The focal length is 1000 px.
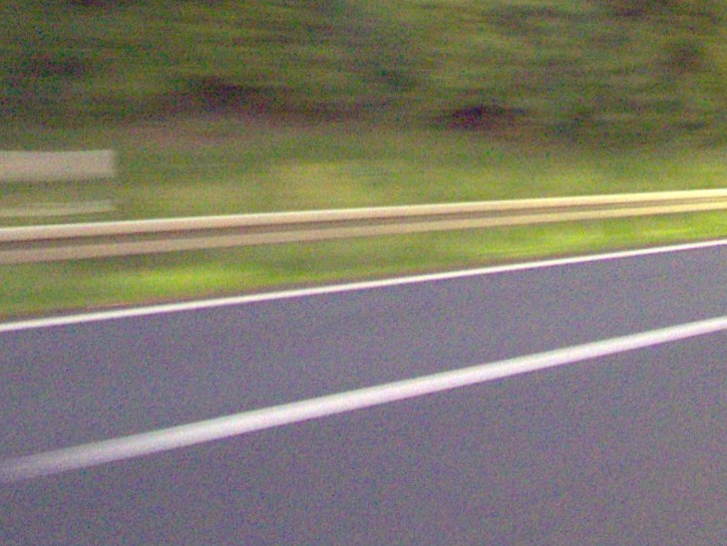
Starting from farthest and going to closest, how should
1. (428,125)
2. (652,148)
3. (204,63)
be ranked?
(652,148) → (428,125) → (204,63)

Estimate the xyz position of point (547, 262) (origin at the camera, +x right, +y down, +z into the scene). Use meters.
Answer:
(2.16, -0.13, 11.73)

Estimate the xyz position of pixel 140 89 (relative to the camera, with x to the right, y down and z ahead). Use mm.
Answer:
(-3465, -2738, 15353)

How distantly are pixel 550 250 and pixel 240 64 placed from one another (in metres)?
6.33

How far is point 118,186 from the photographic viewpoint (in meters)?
13.9

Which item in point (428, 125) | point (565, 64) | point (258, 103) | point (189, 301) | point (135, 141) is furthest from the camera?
point (565, 64)

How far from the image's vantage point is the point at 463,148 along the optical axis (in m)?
18.9

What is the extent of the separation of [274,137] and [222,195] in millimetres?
2652

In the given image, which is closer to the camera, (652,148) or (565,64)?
(565,64)

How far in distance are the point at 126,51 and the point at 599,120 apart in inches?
421

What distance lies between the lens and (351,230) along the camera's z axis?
11.0m

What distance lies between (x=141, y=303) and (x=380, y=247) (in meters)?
4.65

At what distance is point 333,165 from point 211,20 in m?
3.03

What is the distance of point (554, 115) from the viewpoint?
65.5 feet

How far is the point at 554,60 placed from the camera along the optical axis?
794 inches

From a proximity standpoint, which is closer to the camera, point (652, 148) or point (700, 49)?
point (652, 148)

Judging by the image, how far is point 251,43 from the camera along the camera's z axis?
1636cm

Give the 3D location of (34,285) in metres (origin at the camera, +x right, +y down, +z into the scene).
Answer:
(-3.18, 0.10, 9.81)

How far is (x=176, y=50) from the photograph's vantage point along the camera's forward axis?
15578mm

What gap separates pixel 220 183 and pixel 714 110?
45.7 feet

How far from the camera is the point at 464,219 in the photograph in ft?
39.7

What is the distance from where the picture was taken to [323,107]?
684 inches

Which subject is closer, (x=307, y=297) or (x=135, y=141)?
(x=307, y=297)
